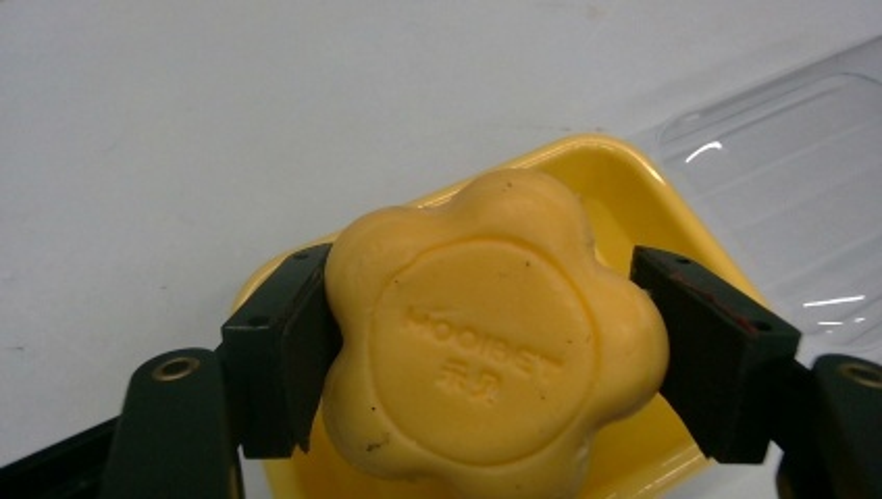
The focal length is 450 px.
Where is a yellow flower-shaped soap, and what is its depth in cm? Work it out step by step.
Location: (504, 352)
Opposite edges: (344, 334), (664, 334)
Span in pixels = 664 - 344 = 320 px
Physical span ≈ 5.2 cm
Distance = focal length × physical span / span in pixels = 450 × 5.2 / 320 = 7.3 cm
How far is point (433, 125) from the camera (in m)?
0.18
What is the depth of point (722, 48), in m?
0.20
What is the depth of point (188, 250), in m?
0.16
